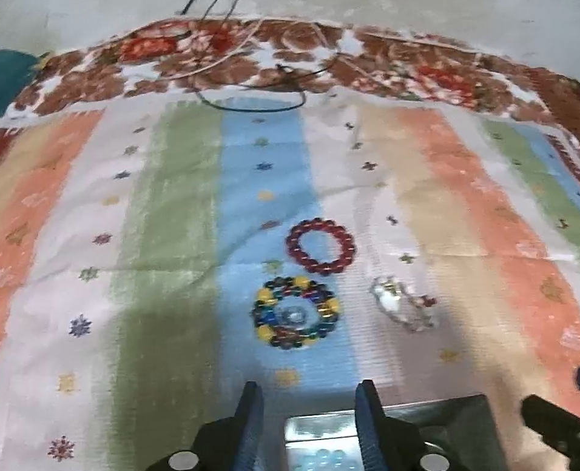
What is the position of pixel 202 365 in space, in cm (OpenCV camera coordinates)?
(-7.2, 10.4, 28.5)

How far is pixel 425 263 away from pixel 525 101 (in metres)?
0.731

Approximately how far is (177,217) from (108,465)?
0.271 meters

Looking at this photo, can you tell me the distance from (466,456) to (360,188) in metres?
0.332

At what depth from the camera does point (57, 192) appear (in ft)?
1.428

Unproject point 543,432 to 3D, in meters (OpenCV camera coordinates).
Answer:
(0.119, 0.086, 0.126)

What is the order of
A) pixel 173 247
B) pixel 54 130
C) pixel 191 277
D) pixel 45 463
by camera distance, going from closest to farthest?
pixel 45 463 → pixel 191 277 → pixel 173 247 → pixel 54 130

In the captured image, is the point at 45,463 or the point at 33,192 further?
the point at 33,192

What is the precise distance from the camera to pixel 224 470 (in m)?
0.072

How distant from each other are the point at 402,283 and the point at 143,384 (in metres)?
0.259

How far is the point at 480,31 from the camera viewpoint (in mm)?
859

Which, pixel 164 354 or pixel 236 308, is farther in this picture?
pixel 236 308

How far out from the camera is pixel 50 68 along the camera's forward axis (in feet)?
2.310

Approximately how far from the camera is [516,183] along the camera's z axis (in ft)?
1.799

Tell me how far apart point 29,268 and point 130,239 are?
0.412 feet

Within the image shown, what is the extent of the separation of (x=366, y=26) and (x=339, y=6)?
86mm

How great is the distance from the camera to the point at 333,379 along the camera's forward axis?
28.4 cm

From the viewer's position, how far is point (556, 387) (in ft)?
0.921

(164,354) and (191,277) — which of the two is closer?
(164,354)

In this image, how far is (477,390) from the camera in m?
0.276

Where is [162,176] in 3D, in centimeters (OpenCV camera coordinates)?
(-16.4, -8.1, 46.2)

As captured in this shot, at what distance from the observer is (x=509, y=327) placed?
1.085 feet

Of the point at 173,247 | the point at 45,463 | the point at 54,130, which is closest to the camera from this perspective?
the point at 45,463
